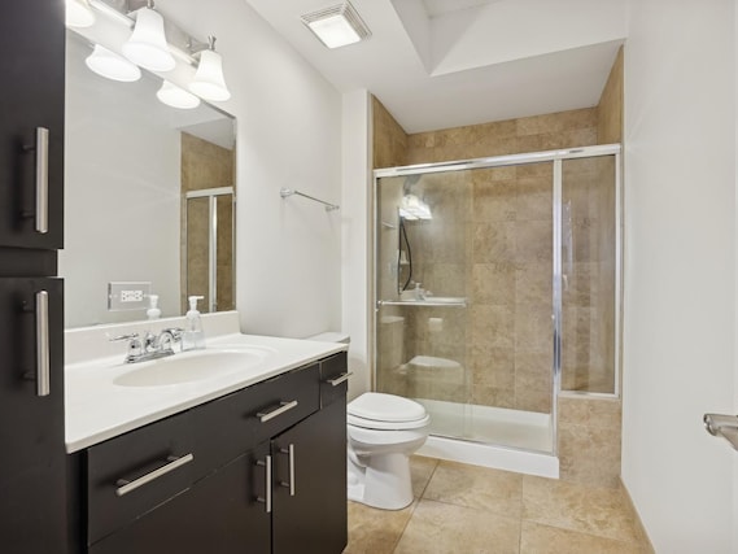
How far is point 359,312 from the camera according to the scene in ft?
8.19

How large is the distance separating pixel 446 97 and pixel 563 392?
2.05 metres

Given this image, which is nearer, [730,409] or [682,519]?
[730,409]

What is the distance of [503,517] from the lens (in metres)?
1.73

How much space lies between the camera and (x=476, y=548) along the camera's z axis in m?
1.53

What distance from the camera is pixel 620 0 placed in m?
1.85

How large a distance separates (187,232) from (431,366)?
77.8 inches

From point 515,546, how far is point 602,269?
4.93 ft

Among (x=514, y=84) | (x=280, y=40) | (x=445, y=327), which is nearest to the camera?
(x=280, y=40)

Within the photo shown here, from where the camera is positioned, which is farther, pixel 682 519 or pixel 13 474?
pixel 682 519

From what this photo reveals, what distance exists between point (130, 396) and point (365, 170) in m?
1.99

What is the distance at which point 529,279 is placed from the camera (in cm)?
280

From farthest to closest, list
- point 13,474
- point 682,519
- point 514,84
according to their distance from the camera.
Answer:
point 514,84
point 682,519
point 13,474

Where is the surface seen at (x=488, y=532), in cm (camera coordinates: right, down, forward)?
(53, 114, 162)

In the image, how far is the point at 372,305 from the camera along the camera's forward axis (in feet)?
8.29

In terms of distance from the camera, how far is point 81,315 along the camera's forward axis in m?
1.14

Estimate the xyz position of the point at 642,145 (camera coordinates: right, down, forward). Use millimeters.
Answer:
(1201, -574, 1575)

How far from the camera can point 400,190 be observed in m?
2.62

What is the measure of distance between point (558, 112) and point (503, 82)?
0.69m

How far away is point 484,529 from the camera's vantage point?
1.64 meters

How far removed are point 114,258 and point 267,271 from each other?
713 millimetres

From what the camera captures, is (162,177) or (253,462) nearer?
(253,462)

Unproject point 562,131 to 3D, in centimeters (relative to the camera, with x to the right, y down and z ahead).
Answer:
(146, -110, 274)
